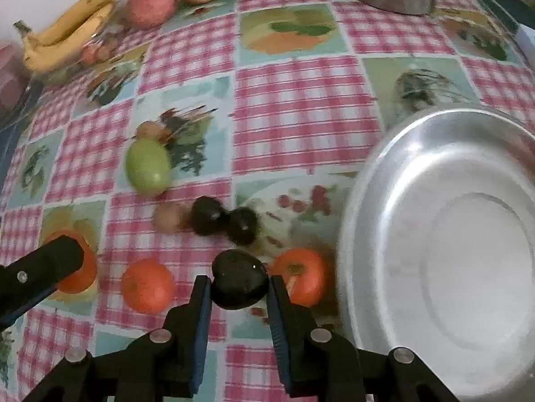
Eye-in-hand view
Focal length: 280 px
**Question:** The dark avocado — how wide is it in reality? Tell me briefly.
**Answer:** About 2.4 cm across.

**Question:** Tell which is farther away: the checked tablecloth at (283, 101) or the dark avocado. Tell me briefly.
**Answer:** The checked tablecloth is more distant.

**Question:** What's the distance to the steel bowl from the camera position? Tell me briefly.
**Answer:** Somewhere near 15.6 cm.

